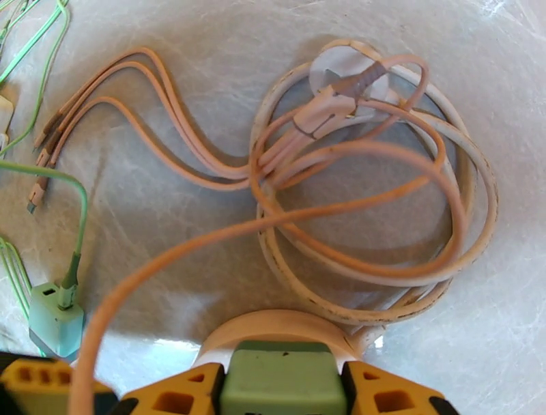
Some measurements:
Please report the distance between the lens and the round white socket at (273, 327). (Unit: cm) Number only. 13
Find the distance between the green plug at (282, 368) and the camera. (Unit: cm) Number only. 9
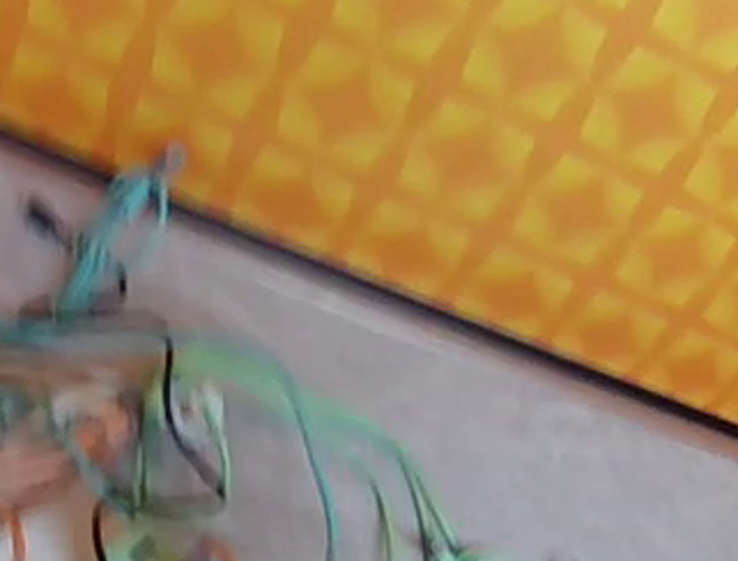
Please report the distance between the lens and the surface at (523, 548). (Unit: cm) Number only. 51
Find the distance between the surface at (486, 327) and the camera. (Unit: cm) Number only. 62
